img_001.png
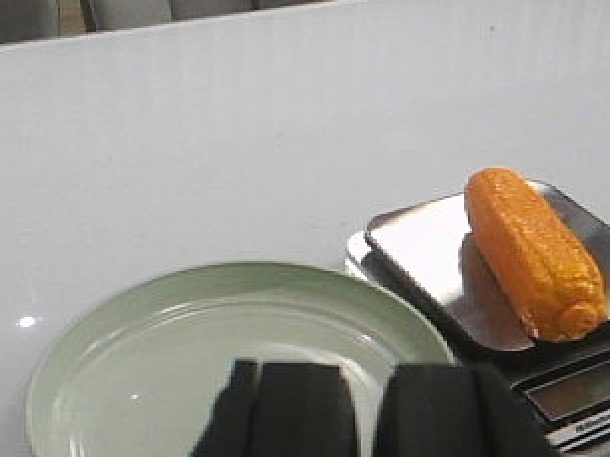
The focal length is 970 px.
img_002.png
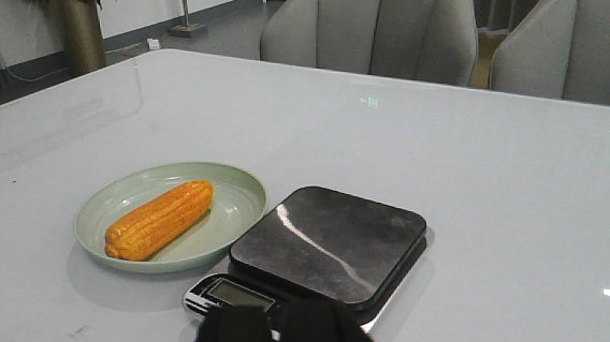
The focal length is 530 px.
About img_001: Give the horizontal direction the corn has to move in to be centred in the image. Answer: left
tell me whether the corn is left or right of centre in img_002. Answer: left
